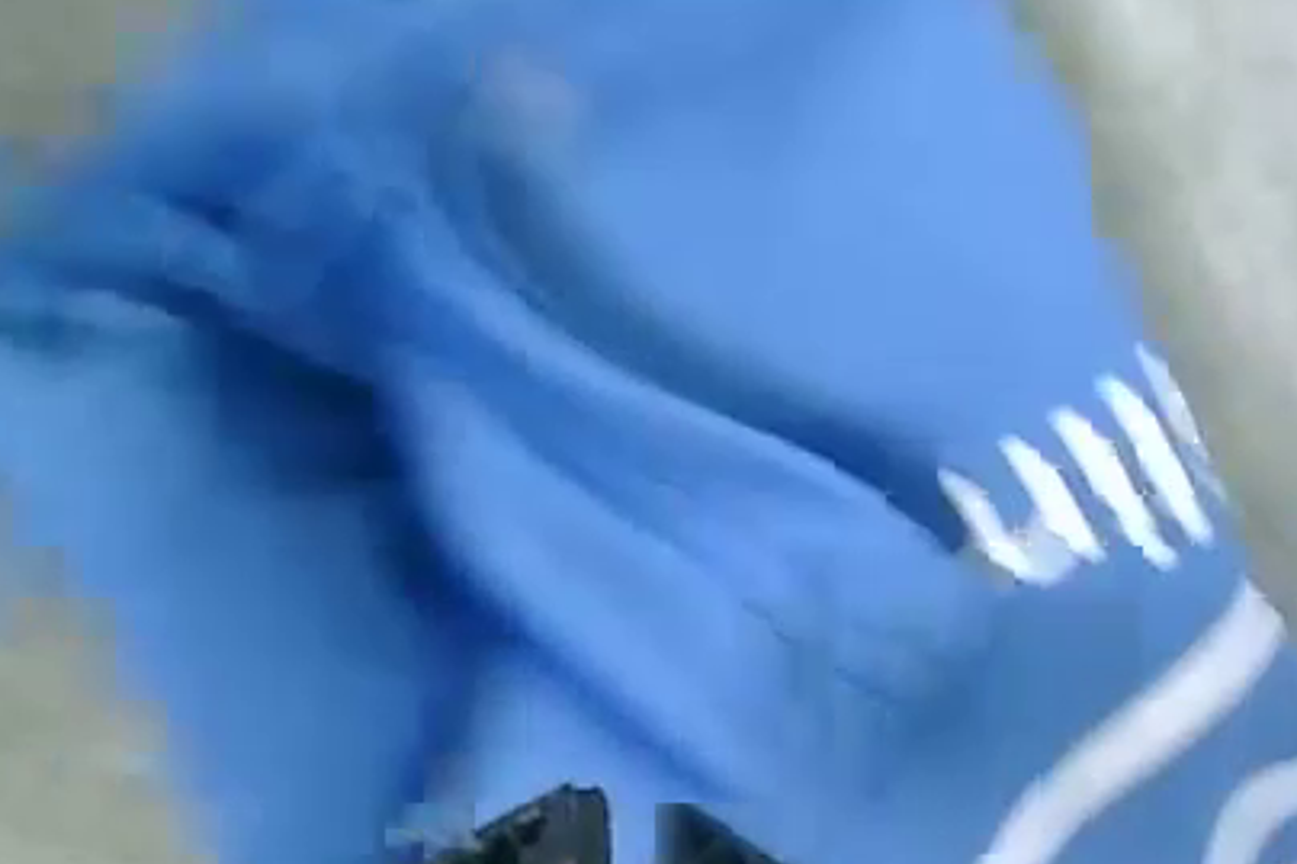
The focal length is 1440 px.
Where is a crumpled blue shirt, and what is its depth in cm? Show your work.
Position in the image: (618, 403)
Endpoints: (158, 707), (1088, 228)
Span in the image = √((1088 - 158)² + (707 - 228)²) = 1046 px
True span ≈ 14.1 cm
Distance = focal length · true span / span in the image = 1440 · 14.1 / 1046 = 19.4 cm
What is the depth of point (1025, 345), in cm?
19.1
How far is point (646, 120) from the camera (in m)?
0.180
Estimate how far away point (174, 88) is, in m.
0.177
